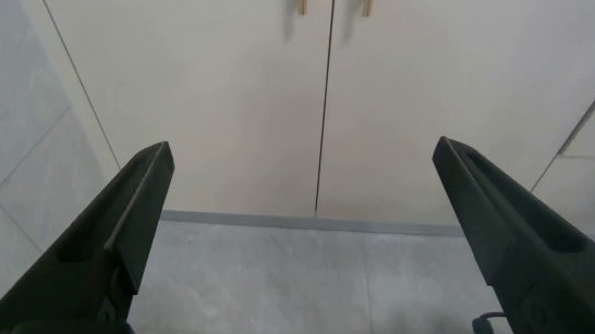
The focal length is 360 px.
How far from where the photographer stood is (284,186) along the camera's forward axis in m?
0.690

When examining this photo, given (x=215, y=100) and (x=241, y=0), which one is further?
(x=215, y=100)

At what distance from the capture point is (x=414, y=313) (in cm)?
72.1

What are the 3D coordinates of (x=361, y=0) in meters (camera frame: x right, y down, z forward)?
(0.078, -0.208, 0.442)

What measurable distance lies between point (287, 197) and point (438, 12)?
1.377ft

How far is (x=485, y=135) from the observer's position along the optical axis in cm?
57.9

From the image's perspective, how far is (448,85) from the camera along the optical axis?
52.1 cm

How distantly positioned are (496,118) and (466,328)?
1.387ft

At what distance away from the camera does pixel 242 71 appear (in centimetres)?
51.8

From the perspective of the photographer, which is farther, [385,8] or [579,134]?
[579,134]

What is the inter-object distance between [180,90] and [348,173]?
0.328 m

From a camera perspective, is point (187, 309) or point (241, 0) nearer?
point (241, 0)

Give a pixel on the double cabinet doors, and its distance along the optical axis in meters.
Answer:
(324, 87), 0.532 meters

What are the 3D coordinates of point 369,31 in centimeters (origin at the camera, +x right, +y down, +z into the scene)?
(9.4, -18.0, 47.0)

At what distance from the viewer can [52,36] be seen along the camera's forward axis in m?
0.488

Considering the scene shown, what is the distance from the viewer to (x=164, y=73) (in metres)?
0.525

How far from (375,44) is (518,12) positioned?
174mm

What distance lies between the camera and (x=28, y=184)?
1.592 feet
